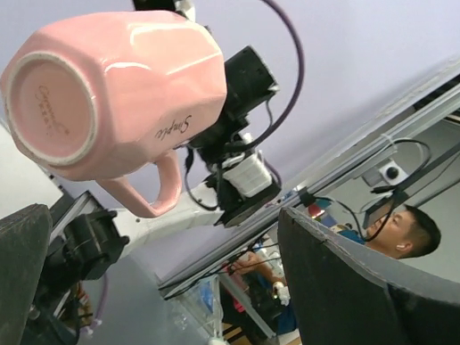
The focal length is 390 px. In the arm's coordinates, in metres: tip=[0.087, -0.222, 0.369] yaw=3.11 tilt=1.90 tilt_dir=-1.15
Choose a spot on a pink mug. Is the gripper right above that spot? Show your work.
Pink mug: pixel (113, 78)
Spot straight below the gripper: below the picture
Gap right in the picture ≈ -0.050 m
Gap up in the picture ≈ 0.011 m
Picture right, in the arm's axes = (cos(yaw), sin(yaw)) = (cos(3.11), sin(3.11)) = (-1.000, 0.032)
Picture up, in the arm's axes = (-sin(yaw), cos(yaw)) = (-0.032, -1.000)
Move = gap right · picture right + gap up · picture up = -0.050 · (-1.000, 0.032) + 0.011 · (-0.032, -1.000) = (0.050, -0.013) m
New position = tip + move = (0.087, -0.222) + (0.050, -0.013) = (0.137, -0.235) m
Length of the move = √(0.050² + (-0.013)²) = 0.052 m
Lined up (within 0.02 m)? 0.052 ≥ 0.02, so no
